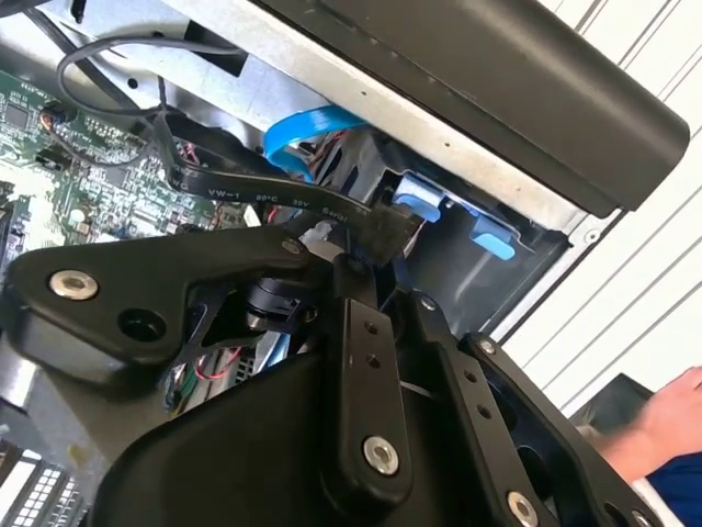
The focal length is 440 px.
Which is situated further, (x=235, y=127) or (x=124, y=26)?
(x=235, y=127)

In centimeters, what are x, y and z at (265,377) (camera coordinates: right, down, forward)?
(-1.5, 2.1, 8.0)

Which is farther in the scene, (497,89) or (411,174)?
(411,174)

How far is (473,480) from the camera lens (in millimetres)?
71

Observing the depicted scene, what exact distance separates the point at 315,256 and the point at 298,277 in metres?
0.014

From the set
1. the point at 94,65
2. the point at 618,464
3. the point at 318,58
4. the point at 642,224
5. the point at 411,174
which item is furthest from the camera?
the point at 618,464

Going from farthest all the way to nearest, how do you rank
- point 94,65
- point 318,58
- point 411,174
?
point 94,65
point 411,174
point 318,58

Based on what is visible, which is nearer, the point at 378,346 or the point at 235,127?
the point at 378,346

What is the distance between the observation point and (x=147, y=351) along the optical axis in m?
0.066

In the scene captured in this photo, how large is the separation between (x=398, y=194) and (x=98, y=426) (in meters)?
0.107

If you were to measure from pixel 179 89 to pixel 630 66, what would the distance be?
11.06 inches

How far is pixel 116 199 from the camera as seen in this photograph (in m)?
0.283

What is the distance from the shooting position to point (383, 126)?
0.120 meters

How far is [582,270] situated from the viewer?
352 mm

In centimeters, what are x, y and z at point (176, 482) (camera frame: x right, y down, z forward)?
(-2.2, 2.8, 5.5)

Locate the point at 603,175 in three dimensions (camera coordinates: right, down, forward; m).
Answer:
(0.076, -0.026, 0.129)

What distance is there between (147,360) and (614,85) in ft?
0.445

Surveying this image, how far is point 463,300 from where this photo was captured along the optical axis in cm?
19.7

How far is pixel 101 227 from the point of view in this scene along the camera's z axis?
0.293 metres

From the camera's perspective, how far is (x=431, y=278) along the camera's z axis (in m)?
0.225

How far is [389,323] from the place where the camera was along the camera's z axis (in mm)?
100

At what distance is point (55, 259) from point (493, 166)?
110 mm

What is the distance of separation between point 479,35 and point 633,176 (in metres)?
0.065
